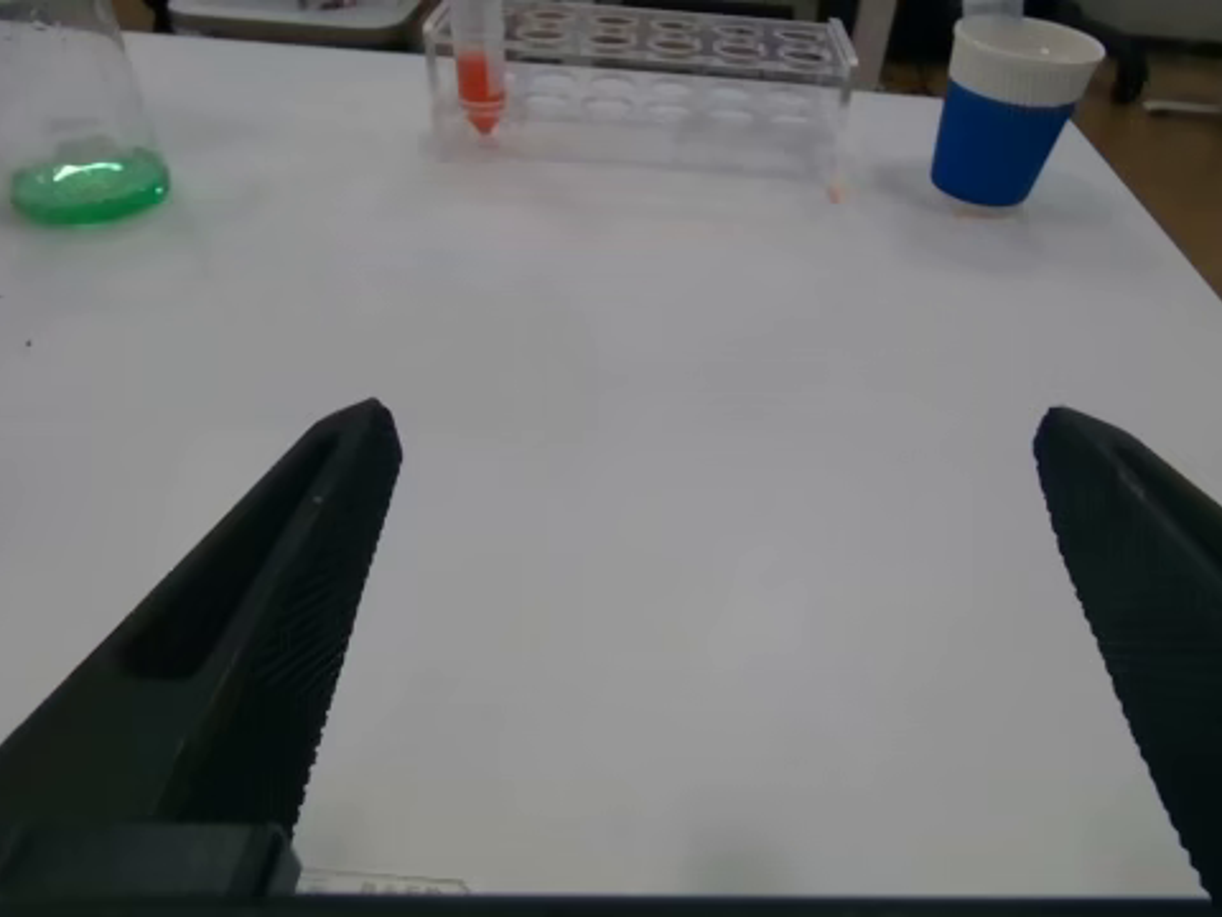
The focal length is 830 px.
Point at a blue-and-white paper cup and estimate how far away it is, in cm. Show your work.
Location: (1027, 62)
Opposite edges: (945, 100), (1066, 121)
Span in the image = sqrt((1066 - 945)**2 + (121 - 100)**2) = 123 px
Real span ~ 6.4 cm
Distance from the camera = focal length * real span / span in the image = 830 * 6.4 / 123 = 43.2 cm
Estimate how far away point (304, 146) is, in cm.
49.3
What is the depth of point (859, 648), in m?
0.267
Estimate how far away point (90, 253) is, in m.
0.398
